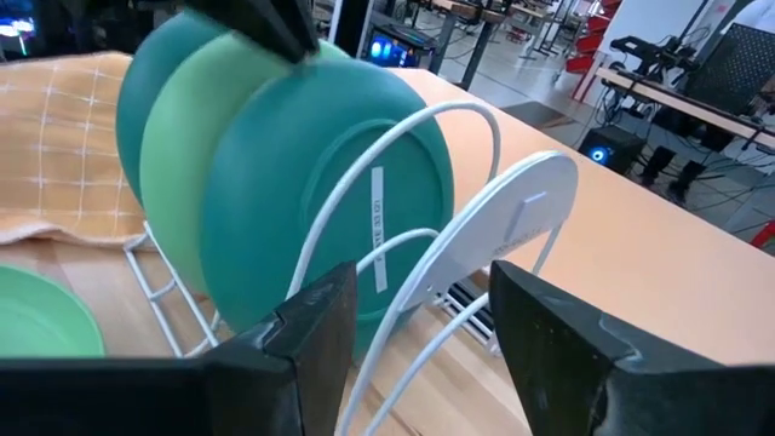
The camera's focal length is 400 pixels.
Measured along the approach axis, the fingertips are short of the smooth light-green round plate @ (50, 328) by 13.5 cm.
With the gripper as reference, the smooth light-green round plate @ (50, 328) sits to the left.
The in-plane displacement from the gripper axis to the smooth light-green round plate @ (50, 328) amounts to 25.0 cm to the left and 11.6 cm down.
